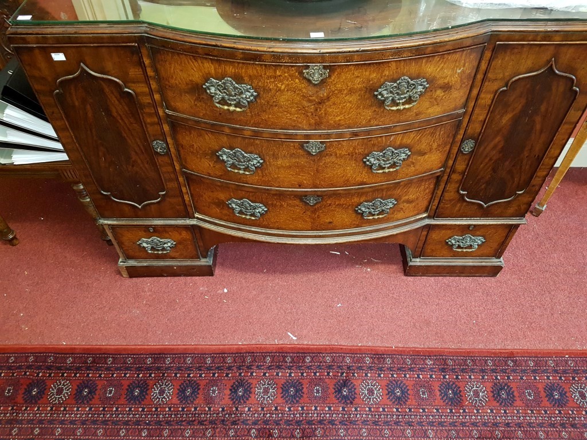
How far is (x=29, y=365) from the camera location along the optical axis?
1.52m

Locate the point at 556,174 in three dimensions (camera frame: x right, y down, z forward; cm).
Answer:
(106, -18, 185)

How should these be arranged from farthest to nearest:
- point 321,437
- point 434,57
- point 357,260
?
point 357,260
point 321,437
point 434,57

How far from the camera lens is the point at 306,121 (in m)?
1.16

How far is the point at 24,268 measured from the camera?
179 centimetres

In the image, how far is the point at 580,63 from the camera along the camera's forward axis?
1117mm

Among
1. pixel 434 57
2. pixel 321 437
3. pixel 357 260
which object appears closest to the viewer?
pixel 434 57

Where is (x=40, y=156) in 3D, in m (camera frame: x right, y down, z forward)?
(-0.86, -0.21, 1.55)

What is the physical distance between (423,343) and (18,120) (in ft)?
4.98

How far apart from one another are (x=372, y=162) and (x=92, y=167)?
823 mm

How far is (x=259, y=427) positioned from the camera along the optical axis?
138 centimetres

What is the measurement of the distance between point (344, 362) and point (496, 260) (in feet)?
2.25

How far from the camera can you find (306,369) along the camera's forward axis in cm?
150

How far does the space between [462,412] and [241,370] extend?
706mm

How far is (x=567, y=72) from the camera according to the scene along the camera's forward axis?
1.13 metres

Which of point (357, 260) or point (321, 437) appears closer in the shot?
point (321, 437)

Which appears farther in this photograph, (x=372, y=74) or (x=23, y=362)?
(x=23, y=362)

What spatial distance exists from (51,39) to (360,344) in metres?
1.26

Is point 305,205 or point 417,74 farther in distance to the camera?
point 305,205

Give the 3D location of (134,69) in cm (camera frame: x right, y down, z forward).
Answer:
(-39, -37, 111)

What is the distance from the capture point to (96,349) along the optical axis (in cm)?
155

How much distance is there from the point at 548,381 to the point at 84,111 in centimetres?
162

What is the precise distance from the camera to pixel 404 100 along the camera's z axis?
3.72 ft
